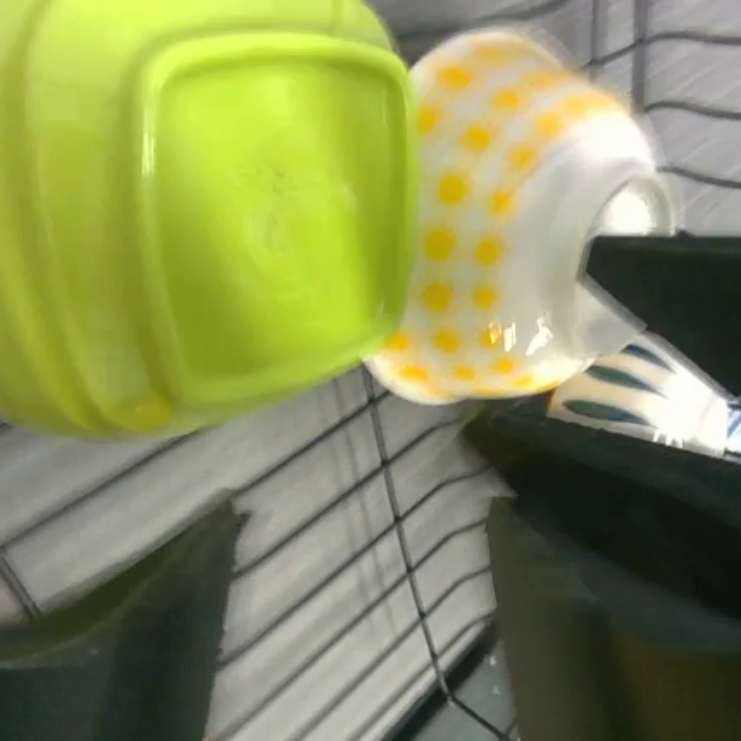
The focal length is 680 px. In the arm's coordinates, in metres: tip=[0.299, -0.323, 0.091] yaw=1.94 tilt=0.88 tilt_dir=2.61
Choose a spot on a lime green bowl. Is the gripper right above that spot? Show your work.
Lime green bowl: at (145, 205)
Spot straight below the gripper: (191, 410)
Error right in the picture ≈ -0.042 m
Error up in the picture ≈ 0.064 m
Picture right, in the arm's axes = (cos(yaw), sin(yaw)) = (cos(1.94), sin(1.94)) = (-0.361, 0.933)
Picture up, in the arm's axes = (-sin(yaw), cos(yaw)) = (-0.933, -0.361)
Move = error right · picture right + error up · picture up = -0.042 · (-0.361, 0.933) + 0.064 · (-0.933, -0.361) = (-0.045, -0.062) m
Target = tip + move = (0.299, -0.323) + (-0.045, -0.062) = (0.254, -0.385) m
Distance to move = √((-0.045)² + (-0.062)²) = 0.077 m
Lined up (within 0.02 m)? 0.077 ≥ 0.02, so no
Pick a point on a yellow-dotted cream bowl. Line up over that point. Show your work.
Yellow-dotted cream bowl: at (540, 164)
Spot straight below the gripper: (191, 410)
Error right in the picture ≈ 0.070 m
Error up in the picture ≈ 0.068 m
Picture right, in the arm's axes = (cos(yaw), sin(yaw)) = (cos(1.94), sin(1.94)) = (-0.361, 0.933)
Picture up, in the arm's axes = (-sin(yaw), cos(yaw)) = (-0.933, -0.361)
Move = error right · picture right + error up · picture up = 0.070 · (-0.361, 0.933) + 0.068 · (-0.933, -0.361) = (-0.089, 0.041) m
Target = tip + move = (0.299, -0.323) + (-0.089, 0.041) = (0.210, -0.282) m
Distance to move = √((-0.089)² + 0.041²) = 0.098 m
Already lined up (within 0.02 m)? 0.098 ≥ 0.02, so no
